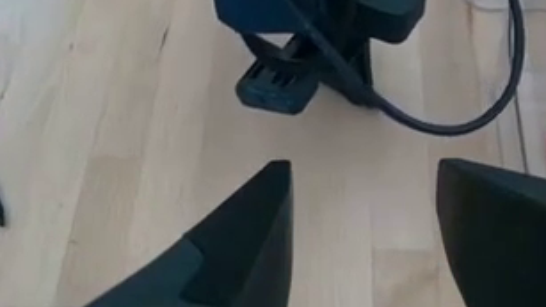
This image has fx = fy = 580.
In the real scene, the surface at (50,222) and the surface at (470,25) are separated by 40.3 centimetres, point to point.
The camera sees the surface at (50,222) at a depth of 48.2 centimetres.
Taking depth into account, the surface at (240,112) and the surface at (72,215) are 15.9 centimetres apart.
Straight-line distance, the surface at (328,174) to the surface at (422,199): 7.8 centimetres.
The surface at (240,112) appears at a camera distance of 50.6 centimetres.
In camera coordinates, the surface at (440,135) has a depth of 45.9 centimetres.
Along the camera's viewing axis, the surface at (470,25) is 51.9 centimetres out.
